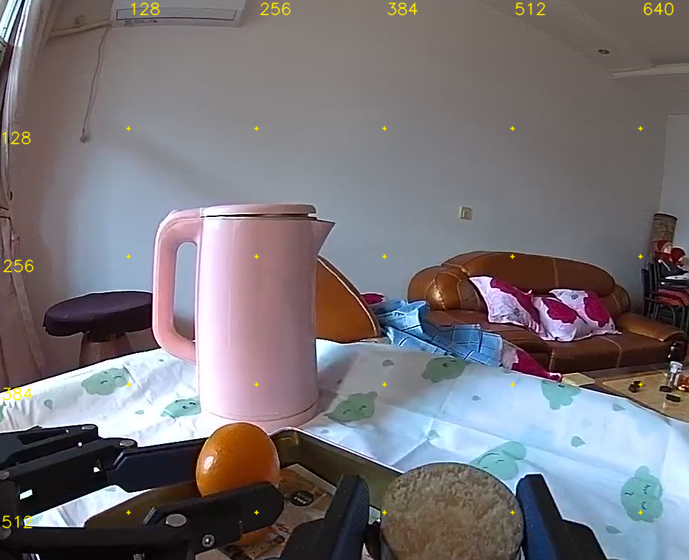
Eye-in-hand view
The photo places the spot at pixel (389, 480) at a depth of 29 centimetres.
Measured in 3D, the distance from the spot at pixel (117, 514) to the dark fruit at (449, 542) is 23 centimetres.
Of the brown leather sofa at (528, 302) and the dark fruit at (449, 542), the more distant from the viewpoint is the brown leather sofa.
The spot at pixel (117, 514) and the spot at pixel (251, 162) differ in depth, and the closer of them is the spot at pixel (117, 514).
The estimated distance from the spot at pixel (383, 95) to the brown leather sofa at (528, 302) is 161 centimetres.
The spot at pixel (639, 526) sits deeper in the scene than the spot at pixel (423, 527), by 17 centimetres.
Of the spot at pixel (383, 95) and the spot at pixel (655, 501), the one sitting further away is the spot at pixel (383, 95).
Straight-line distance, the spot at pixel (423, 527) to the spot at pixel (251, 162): 256 centimetres.
